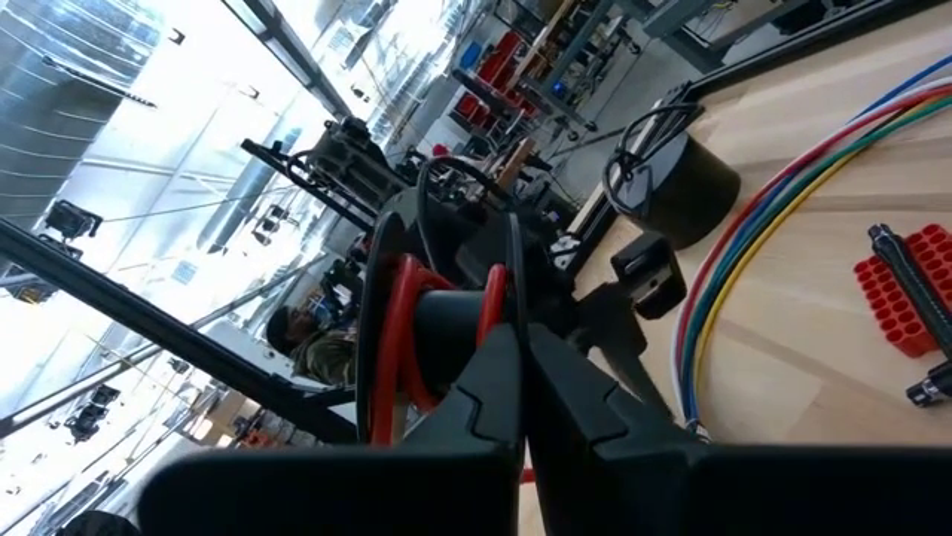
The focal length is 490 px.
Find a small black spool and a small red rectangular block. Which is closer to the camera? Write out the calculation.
Small black spool: pixel (692, 180), depth ≈ 46.4 cm
Small red rectangular block: pixel (908, 335), depth ≈ 23.8 cm
Depths: 23.8 < 46.4
Closer: small red rectangular block
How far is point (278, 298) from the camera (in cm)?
516.1
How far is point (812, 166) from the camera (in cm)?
40.1
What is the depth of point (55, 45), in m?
2.045
